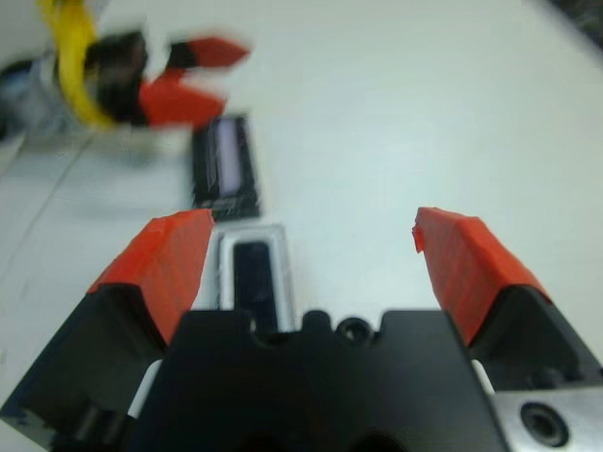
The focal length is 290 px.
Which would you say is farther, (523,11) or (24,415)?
(523,11)

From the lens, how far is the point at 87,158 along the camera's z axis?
27.6cm

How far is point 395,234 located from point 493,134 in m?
0.202

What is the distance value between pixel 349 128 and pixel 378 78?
0.368 ft

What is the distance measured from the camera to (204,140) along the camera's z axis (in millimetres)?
267

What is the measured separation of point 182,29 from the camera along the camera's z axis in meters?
0.421

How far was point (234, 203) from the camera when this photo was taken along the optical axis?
23.2 centimetres

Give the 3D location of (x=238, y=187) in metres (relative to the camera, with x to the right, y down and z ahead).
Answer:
(-0.051, -0.031, 0.240)

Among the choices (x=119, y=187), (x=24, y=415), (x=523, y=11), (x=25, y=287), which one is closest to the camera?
(x=24, y=415)

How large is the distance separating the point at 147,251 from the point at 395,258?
0.662 feet

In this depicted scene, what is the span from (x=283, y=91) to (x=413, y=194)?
20.0 cm

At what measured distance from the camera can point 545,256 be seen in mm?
249

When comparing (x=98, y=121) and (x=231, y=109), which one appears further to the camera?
(x=231, y=109)

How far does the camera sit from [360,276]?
0.231 meters

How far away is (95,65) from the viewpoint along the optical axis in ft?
0.678

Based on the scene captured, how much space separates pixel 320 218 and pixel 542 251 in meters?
0.203

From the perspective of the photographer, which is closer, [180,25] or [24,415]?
[24,415]

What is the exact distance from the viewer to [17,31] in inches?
14.07

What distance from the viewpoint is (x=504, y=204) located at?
0.922 ft

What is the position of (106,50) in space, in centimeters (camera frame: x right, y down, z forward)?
(-13.2, -11.9, 20.6)

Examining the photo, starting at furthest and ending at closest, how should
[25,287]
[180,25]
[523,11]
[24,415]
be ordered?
[523,11] > [180,25] > [25,287] > [24,415]

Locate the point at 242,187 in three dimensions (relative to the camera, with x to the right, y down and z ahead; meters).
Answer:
(-0.048, -0.031, 0.240)

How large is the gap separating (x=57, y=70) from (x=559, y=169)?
0.472 meters
